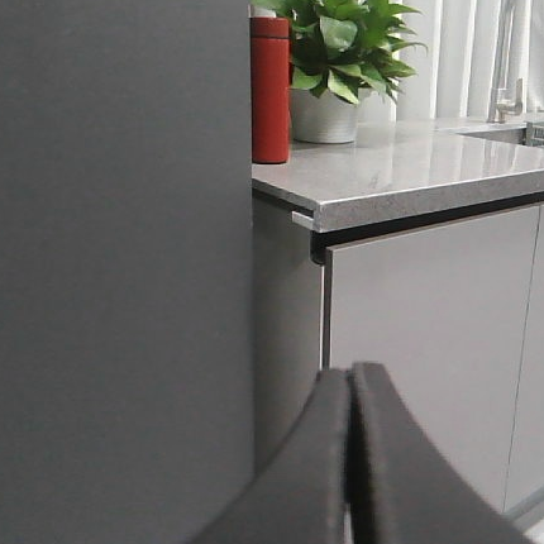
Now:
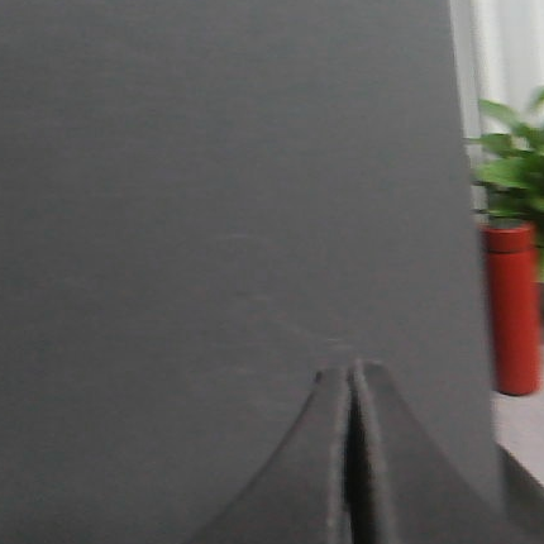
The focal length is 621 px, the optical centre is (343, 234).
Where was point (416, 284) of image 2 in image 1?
out of view
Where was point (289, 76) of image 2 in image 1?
out of view
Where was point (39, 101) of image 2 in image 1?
out of view
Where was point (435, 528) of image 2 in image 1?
on the gripper
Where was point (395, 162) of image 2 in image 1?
out of view
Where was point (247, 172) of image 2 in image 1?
out of view
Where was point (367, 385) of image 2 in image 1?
on the gripper
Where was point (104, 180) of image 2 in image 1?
out of view
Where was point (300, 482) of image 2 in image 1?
on the gripper
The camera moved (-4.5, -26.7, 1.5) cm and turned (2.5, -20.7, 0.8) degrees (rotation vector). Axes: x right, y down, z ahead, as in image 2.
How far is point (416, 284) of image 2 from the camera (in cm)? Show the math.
In image 1: out of view, so can't triangulate
Depth by eye ≈ 42.1 cm
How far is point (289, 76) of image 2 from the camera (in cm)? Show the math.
In image 1: out of view, so can't triangulate
Depth by eye ≈ 36.0 cm
